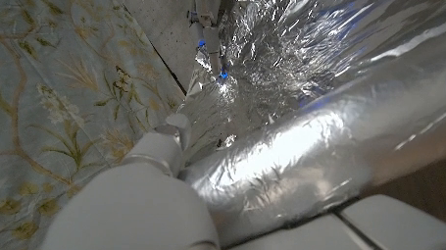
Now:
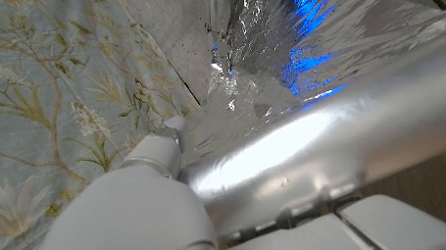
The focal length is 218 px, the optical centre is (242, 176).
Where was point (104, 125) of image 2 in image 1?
[77, 114]
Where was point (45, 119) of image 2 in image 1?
[3, 102]
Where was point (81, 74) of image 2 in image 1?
[50, 56]
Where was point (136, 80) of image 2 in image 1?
[117, 68]
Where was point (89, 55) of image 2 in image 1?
[61, 37]
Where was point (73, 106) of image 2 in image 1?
[39, 90]
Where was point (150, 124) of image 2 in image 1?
[132, 115]
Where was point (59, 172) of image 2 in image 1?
[19, 162]
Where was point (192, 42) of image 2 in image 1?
[181, 31]
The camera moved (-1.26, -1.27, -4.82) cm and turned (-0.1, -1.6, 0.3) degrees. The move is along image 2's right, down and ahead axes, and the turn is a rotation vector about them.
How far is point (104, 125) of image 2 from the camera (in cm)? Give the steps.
Same point in image 1: (77, 114)
Lens distortion: small, but non-square pixels can throw off triangulation
Depth by eye ~ 57.5 cm
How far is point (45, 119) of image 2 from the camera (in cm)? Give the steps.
Same point in image 1: (3, 102)
Lens distortion: small, but non-square pixels can throw off triangulation
Depth by eye ~ 46.6 cm
